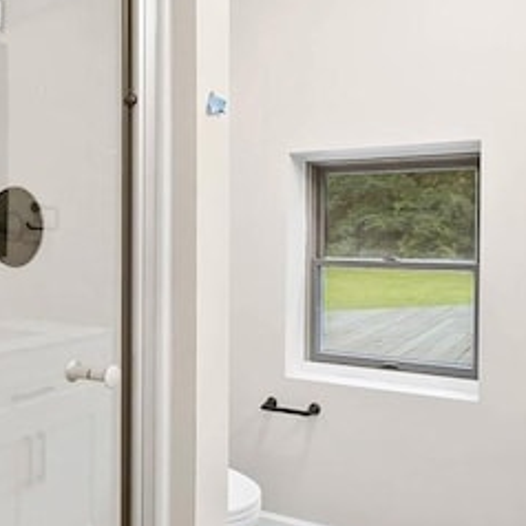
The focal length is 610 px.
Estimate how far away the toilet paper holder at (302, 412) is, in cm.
245.7
